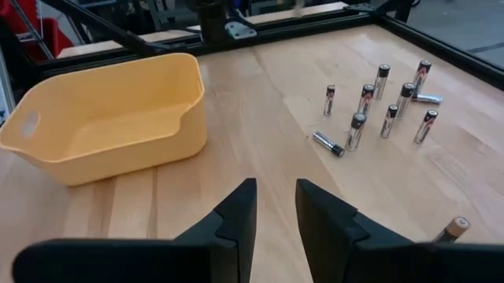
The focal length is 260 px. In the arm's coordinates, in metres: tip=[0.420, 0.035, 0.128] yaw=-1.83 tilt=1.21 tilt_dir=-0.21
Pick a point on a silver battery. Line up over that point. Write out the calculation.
Silver battery: pixel (359, 117)
Spot straight below the gripper: below the image
Error right in the image ≈ 0.091 m
Error up in the image ≈ 0.149 m
Image right, in the arm's axes = (cos(yaw), sin(yaw)) = (cos(-1.83), sin(-1.83)) = (-0.256, -0.967)
Image up, in the arm's axes = (-sin(yaw), cos(yaw)) = (0.967, -0.256)
Move = error right × image right + error up × image up = 0.091 × (-0.256, -0.967) + 0.149 × (0.967, -0.256) = (0.121, -0.126) m
New position = tip + move = (0.420, 0.035) + (0.121, -0.126) = (0.541, -0.091) m
Length of the move = √(0.121² + (-0.126)²) = 0.175 m
Lined up before moving (within 0.02 m)? 0.175 ≥ 0.02, so no
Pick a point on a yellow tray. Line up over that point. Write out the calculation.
Yellow tray: pixel (107, 121)
Spot straight below the gripper: below the image
Error right in the image ≈ -0.243 m
Error up in the image ≈ 0.233 m
Image right, in the arm's axes = (cos(yaw), sin(yaw)) = (cos(-1.83), sin(-1.83)) = (-0.256, -0.967)
Image up, in the arm's axes = (-sin(yaw), cos(yaw)) = (0.967, -0.256)
Move = error right × image right + error up × image up = -0.243 × (-0.256, -0.967) + 0.233 × (0.967, -0.256) = (0.288, 0.175) m
New position = tip + move = (0.420, 0.035) + (0.288, 0.175) = (0.708, 0.210) m
Length of the move = √(0.288² + 0.175²) = 0.337 m
Lined up before moving (within 0.02 m)? 0.337 ≥ 0.02, so no
